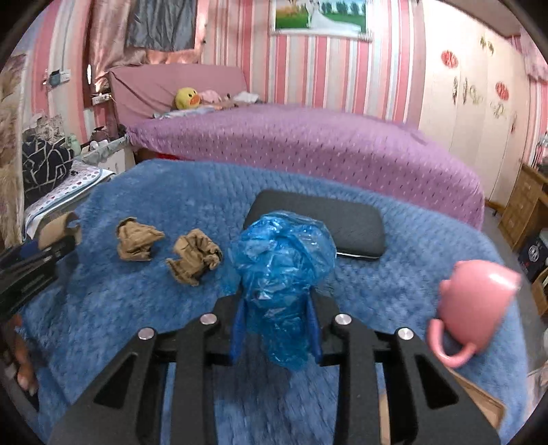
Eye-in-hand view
Q1. What is the Euclidean distance between the crumpled blue plastic bag @ (284,260) and the point at (435,173)?
A1. 0.842m

Q2. Report the depth value at the point at (294,111).
A2. 1.487m

